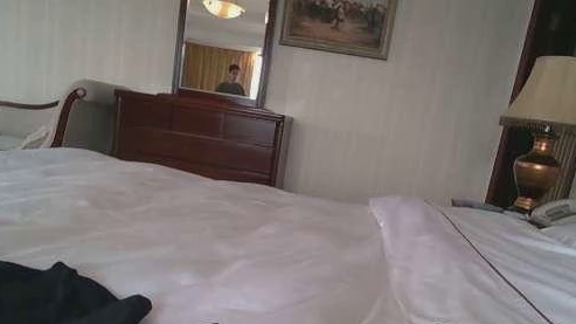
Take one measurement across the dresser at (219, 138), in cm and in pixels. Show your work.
Real span ≈ 117.0 cm
Opposite edges: (116, 125), (285, 147)
Span in pixels = √((285 - 116)² + (147 - 125)²) = 170 px
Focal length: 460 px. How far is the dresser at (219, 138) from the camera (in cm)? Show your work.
Depth = focal length × real span / span in pixels = 460 × 117.0 / 170 = 316.6 cm
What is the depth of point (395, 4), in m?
3.25
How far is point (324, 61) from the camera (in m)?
3.38
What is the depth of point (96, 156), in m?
1.52
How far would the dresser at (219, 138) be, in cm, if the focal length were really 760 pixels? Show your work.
Depth = focal length × real span / span in pixels = 760 × 117.0 / 170 = 523.1 cm
